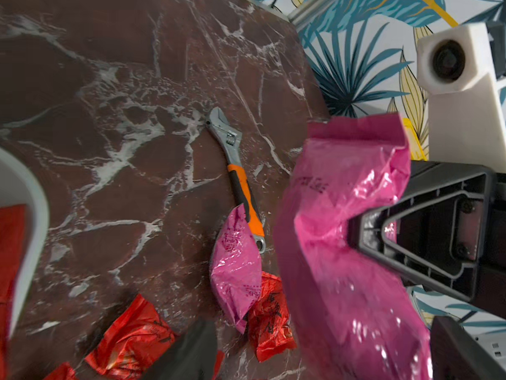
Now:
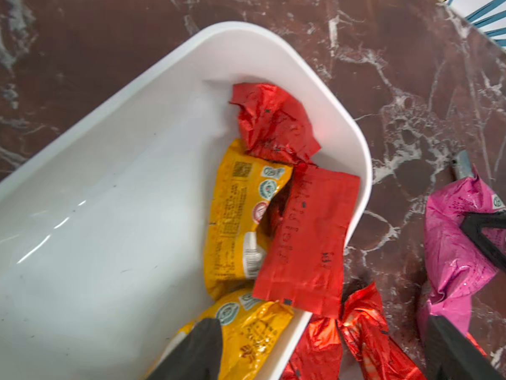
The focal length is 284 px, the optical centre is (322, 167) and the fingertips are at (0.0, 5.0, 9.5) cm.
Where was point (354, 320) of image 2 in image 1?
[120, 353]
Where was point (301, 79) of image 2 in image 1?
out of view
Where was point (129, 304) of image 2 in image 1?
out of view
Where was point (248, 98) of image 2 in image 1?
out of view
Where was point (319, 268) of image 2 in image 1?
out of view
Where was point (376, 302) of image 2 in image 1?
[148, 314]
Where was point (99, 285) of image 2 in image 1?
out of view
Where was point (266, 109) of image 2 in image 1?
out of view
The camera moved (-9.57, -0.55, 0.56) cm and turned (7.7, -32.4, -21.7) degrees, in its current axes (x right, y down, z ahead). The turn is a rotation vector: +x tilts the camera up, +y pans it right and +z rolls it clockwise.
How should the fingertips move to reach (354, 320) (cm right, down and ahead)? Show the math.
Match in image 1: (120, 353)
Lens distortion: small
Without the rotation = (120, 353) rotated by (-7.7, 32.4, 21.7) degrees = (250, 310)
Shift in x = 250 - 354 = -104 px
Pixels from centre = 250 - 322 = -72 px
Depth = (focal length * move right - pixels from centre * move ahead) / shift = (284 * (-9.57) - (-72) * 0.56) / (-104) = (-2717.88 - (-40.32)) / (-104) = -2677.56 / (-104) = 25.7 cm
Right of the camera ~ 2.9 cm
Down from the camera ~ 12.9 cm
Offset = (right, down, depth) - fingertips = (2.9, 12.9, 25.7) - (0.0, 5.0, 9.5) = (2.9, 7.9, 16.2) cm
Would closing now pinch that exact spot? no
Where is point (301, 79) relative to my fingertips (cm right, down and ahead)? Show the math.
Match in image 1: out of view, so can't triangulate
Depth by eye ~ 22.9 cm
Right of the camera ~ -1.6 cm
Down from the camera ~ -6.6 cm
Offset = (right, down, depth) - fingertips = (-1.6, -6.6, 22.9) - (0.0, 5.0, 9.5) = (-1.6, -11.6, 13.4) cm
Would closing now pinch that exact spot? no
